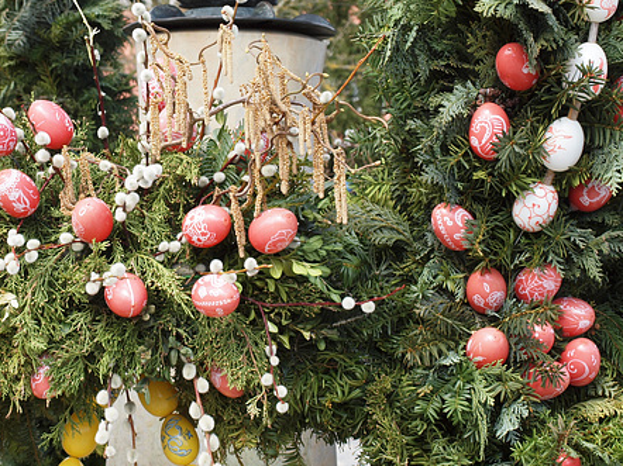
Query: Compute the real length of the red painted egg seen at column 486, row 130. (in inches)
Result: 2.1
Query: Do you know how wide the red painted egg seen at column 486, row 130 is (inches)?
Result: 1.4
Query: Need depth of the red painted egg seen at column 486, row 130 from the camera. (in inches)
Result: 39.8
